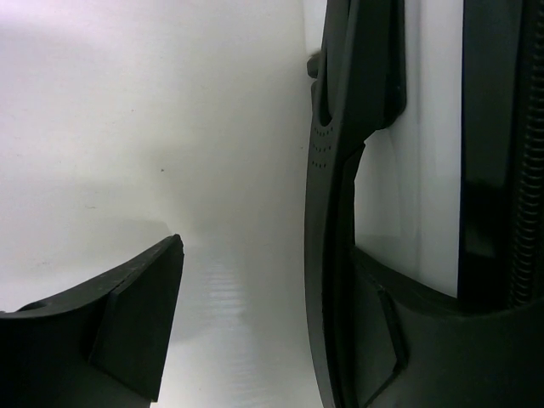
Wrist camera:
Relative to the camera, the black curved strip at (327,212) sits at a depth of 11 centimeters.
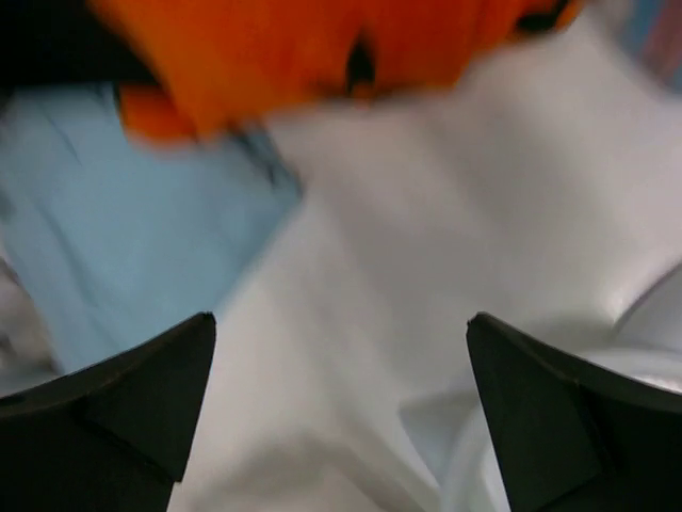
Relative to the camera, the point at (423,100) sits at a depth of 23 centimeters.
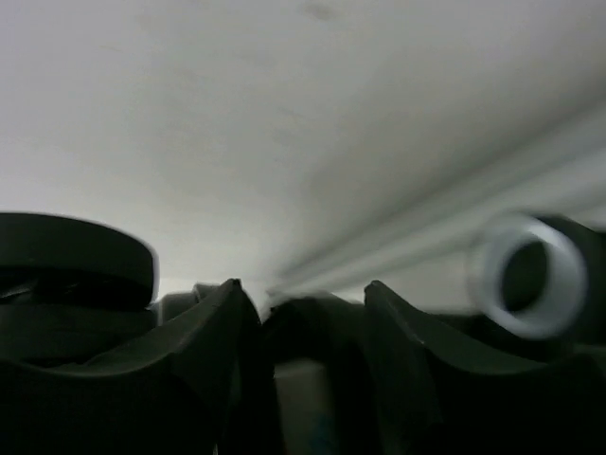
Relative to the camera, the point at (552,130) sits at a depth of 22 centimeters.
